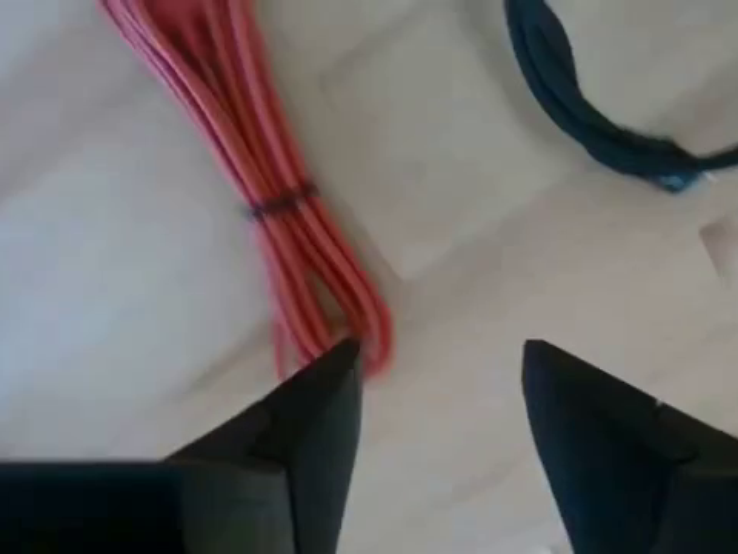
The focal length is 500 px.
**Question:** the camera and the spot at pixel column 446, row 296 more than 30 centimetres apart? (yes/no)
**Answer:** no

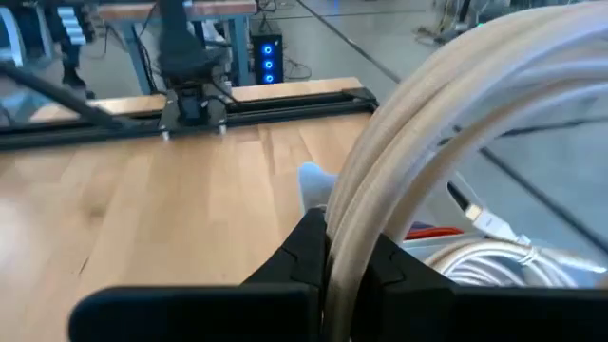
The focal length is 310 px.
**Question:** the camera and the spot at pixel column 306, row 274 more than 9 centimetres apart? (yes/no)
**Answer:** no

